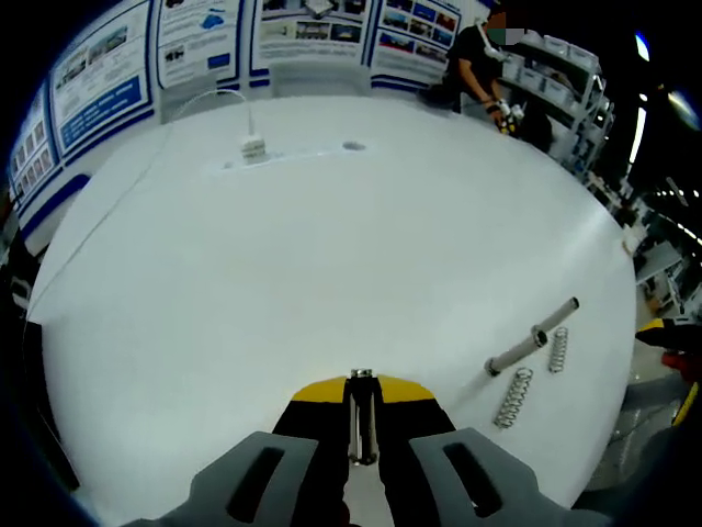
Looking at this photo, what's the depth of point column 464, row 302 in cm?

About 19.2 cm.

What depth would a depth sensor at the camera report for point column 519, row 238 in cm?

Estimated at 27.4 cm.

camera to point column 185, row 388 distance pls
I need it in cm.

Its depth is about 11.4 cm.

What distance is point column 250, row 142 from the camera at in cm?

Its depth is about 26.7 cm.

